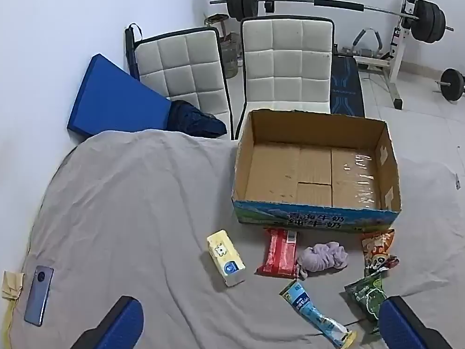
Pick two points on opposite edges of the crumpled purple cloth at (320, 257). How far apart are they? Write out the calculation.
Actual span ≈ 10.0 cm
Opposite edges: (297, 260), (348, 255)
Apparent span = √((348 − 297)² + (260 − 255)²) = 51 px
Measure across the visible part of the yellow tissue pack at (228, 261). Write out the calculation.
Actual span ≈ 10.2 cm
Opposite edges: (213, 233), (239, 283)
Apparent span = √((239 − 213)² + (283 − 233)²) = 56 px
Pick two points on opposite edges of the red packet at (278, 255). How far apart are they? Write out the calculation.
Actual span ≈ 9.4 cm
Opposite edges: (276, 277), (282, 229)
Apparent span = √((282 − 276)² + (277 − 229)²) = 48 px
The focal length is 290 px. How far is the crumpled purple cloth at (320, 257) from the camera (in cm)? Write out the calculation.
Depth = focal length × actual span / apparent span = 290 × 10.0 / 51 = 56.9 cm
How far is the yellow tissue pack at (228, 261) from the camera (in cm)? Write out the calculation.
Depth = focal length × actual span / apparent span = 290 × 10.2 / 56 = 52.8 cm
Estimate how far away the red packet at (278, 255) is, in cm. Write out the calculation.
Depth = focal length × actual span / apparent span = 290 × 9.4 / 48 = 56.8 cm
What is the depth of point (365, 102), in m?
1.852
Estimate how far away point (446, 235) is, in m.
0.563
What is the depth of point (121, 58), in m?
0.926
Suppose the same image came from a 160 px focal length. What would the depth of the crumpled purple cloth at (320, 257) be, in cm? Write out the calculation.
Depth = focal length × actual span / apparent span = 160 × 10.0 / 51 = 31.4 cm
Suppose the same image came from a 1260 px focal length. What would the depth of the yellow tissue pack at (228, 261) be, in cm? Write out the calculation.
Depth = focal length × actual span / apparent span = 1260 × 10.2 / 56 = 229.5 cm
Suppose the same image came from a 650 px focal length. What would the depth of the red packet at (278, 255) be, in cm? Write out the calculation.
Depth = focal length × actual span / apparent span = 650 × 9.4 / 48 = 127.3 cm
